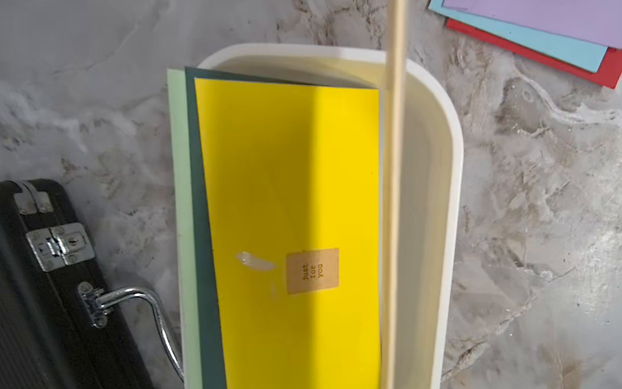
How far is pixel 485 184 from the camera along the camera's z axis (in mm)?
244

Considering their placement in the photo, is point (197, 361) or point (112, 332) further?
point (112, 332)

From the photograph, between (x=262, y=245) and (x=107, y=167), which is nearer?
(x=262, y=245)

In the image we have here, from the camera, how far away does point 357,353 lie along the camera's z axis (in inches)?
10.49

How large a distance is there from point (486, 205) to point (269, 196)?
0.471ft

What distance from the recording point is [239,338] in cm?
24.1

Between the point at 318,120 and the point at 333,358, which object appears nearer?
the point at 318,120

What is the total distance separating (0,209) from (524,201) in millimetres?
347

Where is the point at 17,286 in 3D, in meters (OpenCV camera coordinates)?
(-0.187, 0.058, 0.291)

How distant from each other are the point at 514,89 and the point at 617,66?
60 millimetres

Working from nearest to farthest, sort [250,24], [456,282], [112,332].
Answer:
[456,282] → [250,24] → [112,332]

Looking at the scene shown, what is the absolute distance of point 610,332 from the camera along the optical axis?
0.23 m

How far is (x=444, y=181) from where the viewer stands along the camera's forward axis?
0.20m

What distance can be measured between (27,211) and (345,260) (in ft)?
0.73

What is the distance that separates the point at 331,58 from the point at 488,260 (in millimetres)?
162

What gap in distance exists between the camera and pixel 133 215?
33.5 cm

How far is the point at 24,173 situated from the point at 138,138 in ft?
0.35

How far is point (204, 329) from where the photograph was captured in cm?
24.1

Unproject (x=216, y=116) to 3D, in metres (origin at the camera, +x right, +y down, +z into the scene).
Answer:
(-0.048, -0.038, 0.225)

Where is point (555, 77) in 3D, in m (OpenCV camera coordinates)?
(0.156, -0.070, 0.224)

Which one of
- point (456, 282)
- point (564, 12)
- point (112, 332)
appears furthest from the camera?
point (112, 332)

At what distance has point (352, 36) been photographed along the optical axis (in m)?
0.26

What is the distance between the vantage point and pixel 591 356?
0.759 feet
